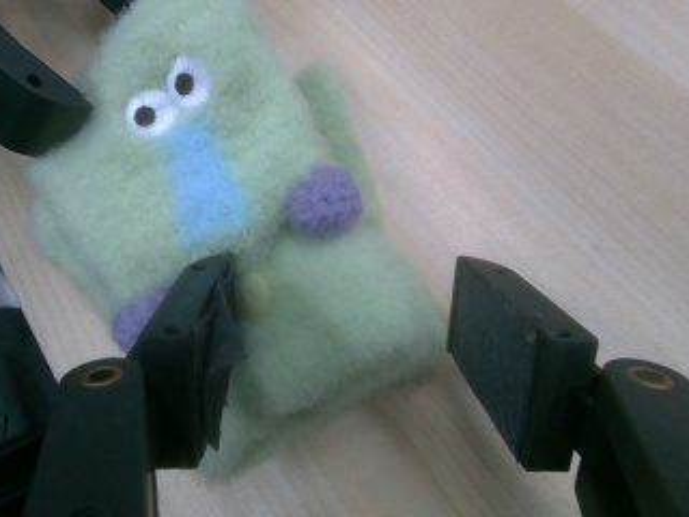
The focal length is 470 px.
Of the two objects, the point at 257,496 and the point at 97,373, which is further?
the point at 257,496

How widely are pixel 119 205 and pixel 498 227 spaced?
0.097 metres

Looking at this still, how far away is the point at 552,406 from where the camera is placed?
0.230ft

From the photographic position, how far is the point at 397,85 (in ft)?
0.476

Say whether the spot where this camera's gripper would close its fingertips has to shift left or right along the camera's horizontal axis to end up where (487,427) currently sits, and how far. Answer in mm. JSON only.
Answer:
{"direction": "right", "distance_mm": 37}

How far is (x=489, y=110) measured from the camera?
0.458ft

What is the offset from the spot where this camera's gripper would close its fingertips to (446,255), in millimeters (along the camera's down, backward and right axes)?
(-7, -17, 29)

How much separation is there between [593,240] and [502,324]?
6.4cm

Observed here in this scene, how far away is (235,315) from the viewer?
0.089 metres

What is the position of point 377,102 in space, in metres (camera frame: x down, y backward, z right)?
(-0.048, -0.145, 0.010)

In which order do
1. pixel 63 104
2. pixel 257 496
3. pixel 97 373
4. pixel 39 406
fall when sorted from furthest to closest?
pixel 39 406 > pixel 257 496 > pixel 63 104 > pixel 97 373

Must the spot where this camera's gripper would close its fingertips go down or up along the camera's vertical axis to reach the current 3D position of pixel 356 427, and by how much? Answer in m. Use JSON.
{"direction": "down", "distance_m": 0.037}

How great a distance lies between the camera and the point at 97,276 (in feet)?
0.338

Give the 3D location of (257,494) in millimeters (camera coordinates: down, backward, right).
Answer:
(61, -120, -23)

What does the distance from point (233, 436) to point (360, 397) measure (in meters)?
0.039

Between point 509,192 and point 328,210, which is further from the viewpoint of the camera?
point 509,192

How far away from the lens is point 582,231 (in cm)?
12.8

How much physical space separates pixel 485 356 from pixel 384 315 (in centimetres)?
2.6

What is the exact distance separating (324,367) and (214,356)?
0.107 feet

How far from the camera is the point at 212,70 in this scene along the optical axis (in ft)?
0.343

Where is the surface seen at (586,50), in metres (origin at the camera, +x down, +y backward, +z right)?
(-0.060, -0.140, 0.069)

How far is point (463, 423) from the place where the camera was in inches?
4.67

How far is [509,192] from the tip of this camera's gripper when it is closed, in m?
0.056

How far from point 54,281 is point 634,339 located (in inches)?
6.51

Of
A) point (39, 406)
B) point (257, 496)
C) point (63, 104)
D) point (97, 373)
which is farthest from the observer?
point (39, 406)

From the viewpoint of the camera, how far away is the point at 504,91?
0.140 meters

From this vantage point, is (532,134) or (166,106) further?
(532,134)
